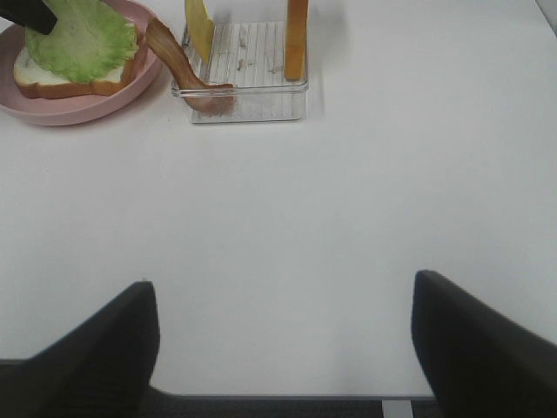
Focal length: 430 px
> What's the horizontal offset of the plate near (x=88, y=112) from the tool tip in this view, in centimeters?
18.3 cm to the left
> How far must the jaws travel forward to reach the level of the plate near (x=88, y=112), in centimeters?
34.0 cm
